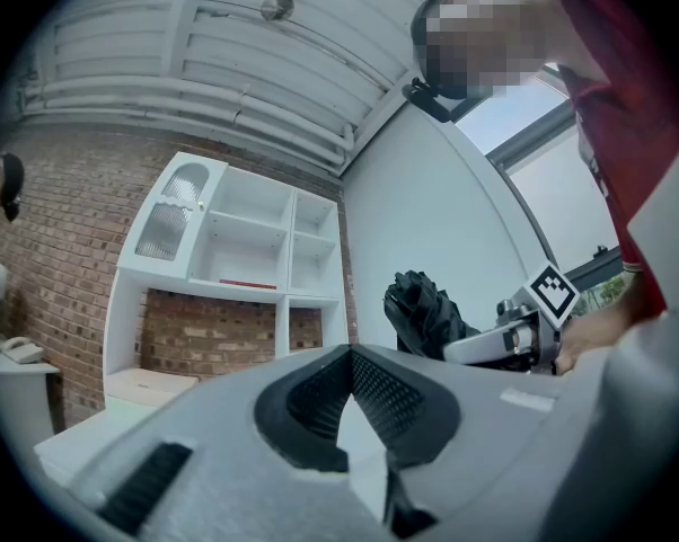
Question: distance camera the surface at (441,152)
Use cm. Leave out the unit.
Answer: 82.2

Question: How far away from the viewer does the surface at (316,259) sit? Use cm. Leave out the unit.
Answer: 116.1

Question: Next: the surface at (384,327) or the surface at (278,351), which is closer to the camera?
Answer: surface at (278,351)

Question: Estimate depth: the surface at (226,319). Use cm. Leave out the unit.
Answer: 79.3

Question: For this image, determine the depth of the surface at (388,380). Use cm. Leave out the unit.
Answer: 7.5

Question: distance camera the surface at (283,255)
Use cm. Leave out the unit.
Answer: 82.5

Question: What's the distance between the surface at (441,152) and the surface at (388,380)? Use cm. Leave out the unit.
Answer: 124.5

